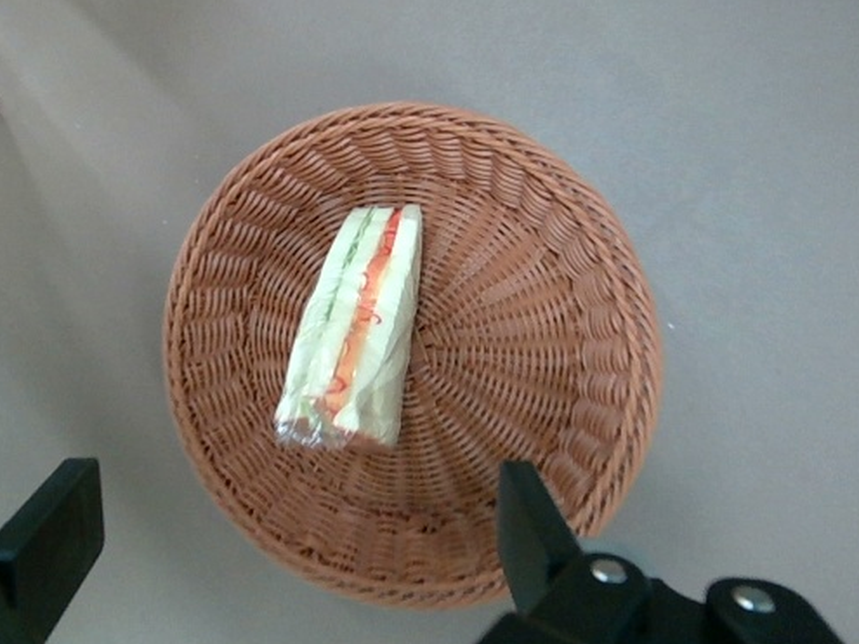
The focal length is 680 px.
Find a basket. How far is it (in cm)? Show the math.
Location: (537, 363)
Endpoints: (205, 485), (615, 219)
Apparent span = sqrt((615 - 205)^2 + (485 - 219)^2) = 489 px
Actual span: about 29.2 cm
Distance = focal length * actual span / apparent span = 680 * 29.2 / 489 = 40.6 cm
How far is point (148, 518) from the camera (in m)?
0.498
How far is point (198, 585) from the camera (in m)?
0.487
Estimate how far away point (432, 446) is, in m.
0.424
